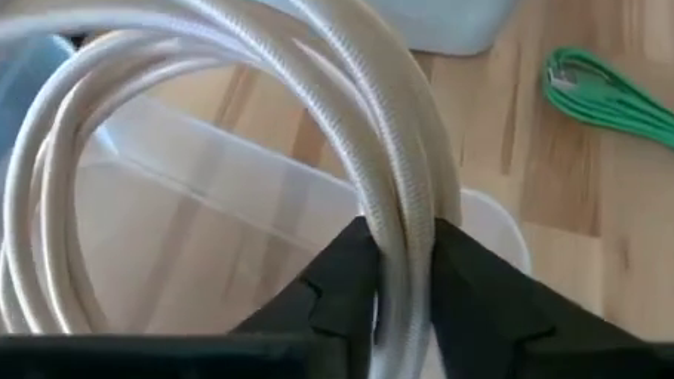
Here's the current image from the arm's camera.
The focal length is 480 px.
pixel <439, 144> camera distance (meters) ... 0.099
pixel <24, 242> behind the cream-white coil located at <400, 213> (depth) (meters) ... 0.048
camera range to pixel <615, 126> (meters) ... 0.236
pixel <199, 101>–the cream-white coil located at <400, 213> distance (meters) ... 0.174
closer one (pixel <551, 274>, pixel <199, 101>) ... pixel <551, 274>
